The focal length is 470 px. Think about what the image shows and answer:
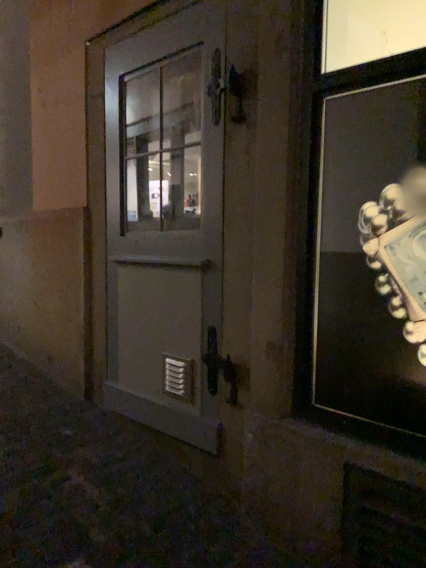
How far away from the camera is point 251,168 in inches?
71.4

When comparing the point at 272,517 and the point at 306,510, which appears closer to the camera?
the point at 306,510

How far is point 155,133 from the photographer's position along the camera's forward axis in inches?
91.6

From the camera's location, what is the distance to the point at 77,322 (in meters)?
2.76

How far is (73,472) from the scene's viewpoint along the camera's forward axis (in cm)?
202

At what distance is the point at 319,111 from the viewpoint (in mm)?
1662

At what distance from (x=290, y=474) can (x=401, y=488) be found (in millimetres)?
410

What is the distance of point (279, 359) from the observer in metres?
1.75

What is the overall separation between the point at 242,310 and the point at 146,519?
0.87 meters

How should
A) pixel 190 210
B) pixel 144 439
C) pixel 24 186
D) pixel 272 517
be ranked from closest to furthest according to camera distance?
pixel 272 517
pixel 190 210
pixel 144 439
pixel 24 186

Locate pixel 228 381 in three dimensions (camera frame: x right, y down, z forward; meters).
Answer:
(0.07, 0.43, 1.97)

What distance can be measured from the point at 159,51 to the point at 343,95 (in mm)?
993

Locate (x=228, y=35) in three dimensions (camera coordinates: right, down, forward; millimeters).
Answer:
(65, -955, 1862)

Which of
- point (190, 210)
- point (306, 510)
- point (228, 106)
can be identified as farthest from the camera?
point (190, 210)

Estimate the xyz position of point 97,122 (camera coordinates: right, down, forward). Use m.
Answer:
(-0.62, -0.84, 2.56)

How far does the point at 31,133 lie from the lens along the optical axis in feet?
10.1

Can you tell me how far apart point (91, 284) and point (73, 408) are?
68 cm

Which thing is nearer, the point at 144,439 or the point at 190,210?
the point at 190,210

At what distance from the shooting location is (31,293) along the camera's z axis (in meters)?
3.19

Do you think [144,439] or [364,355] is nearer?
[144,439]

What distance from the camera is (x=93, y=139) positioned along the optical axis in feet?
8.53

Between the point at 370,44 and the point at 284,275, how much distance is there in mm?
1206

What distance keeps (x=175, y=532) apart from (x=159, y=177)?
1.53 meters
